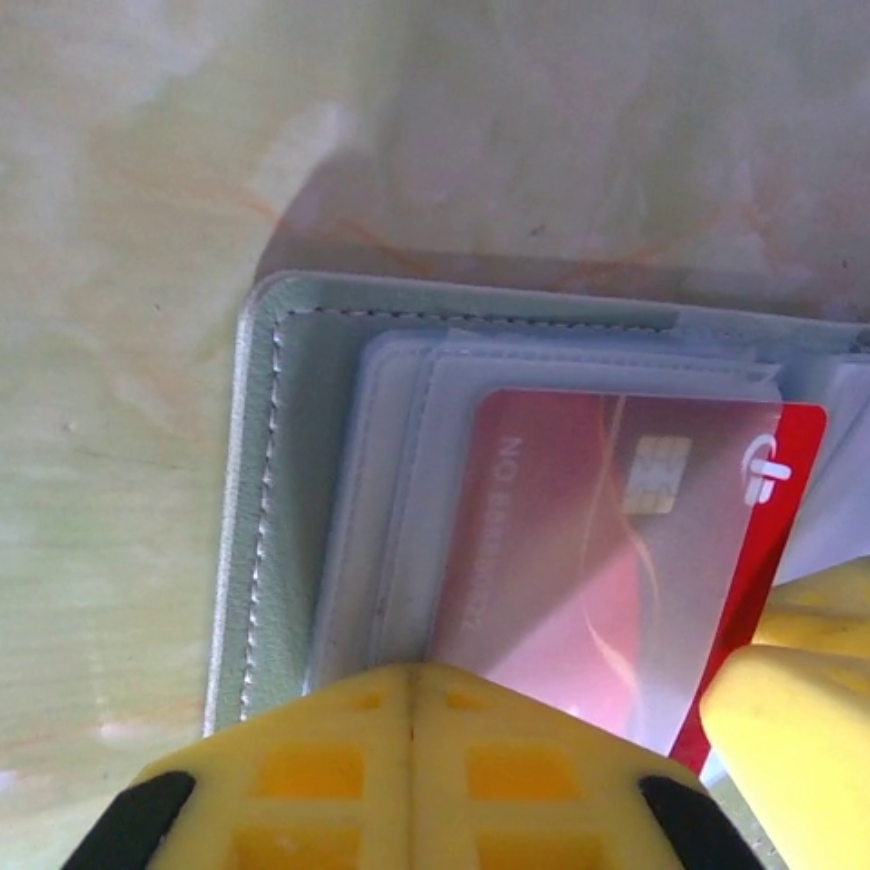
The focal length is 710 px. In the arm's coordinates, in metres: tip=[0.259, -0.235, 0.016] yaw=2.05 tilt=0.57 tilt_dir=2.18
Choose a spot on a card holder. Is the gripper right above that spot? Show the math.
Card holder: pixel (278, 492)
Going straight down, the gripper lands at: (412, 657)
Offset right in the image ≈ -0.016 m
Offset up in the image ≈ 0.028 m
Image right, in the arm's axes = (cos(yaw), sin(yaw)) = (cos(2.05), sin(2.05)) = (-0.461, 0.887)
Image up, in the arm's axes = (-sin(yaw), cos(yaw)) = (-0.887, -0.461)
Move = offset right × image right + offset up × image up = -0.016 × (-0.461, 0.887) + 0.028 × (-0.887, -0.461) = (-0.017, -0.027) m
New position = tip + move = (0.259, -0.235) + (-0.017, -0.027) = (0.242, -0.262) m
Length of the move = √((-0.017)² + (-0.027)²) = 0.032 m
Lined up (within 0.02 m)? 0.032 ≥ 0.02, so no
